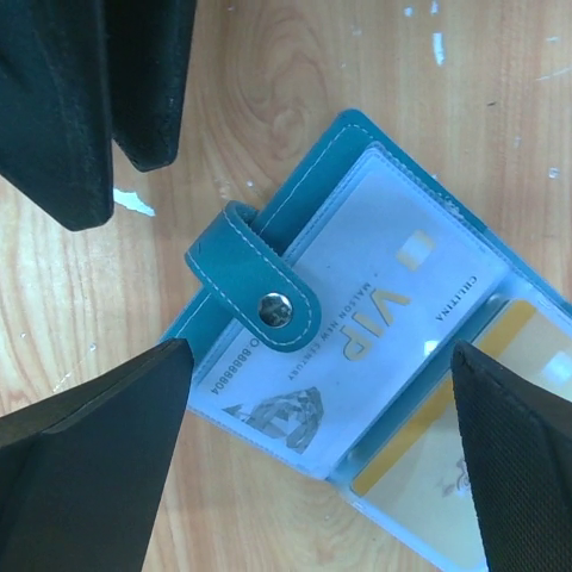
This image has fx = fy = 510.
The width across the snap strap works out to 0.02 meters.
Looking through the camera, the white VIP card located at (398, 271) is about 0.16 meters away.
The teal card holder located at (261, 318) and the small white scrap located at (128, 199) are 0.06 meters apart.
The snap strap located at (241, 268) and the white VIP card located at (398, 271) are 0.05 meters apart.
In the real world, the longest dimension of the snap strap is about 0.04 meters.
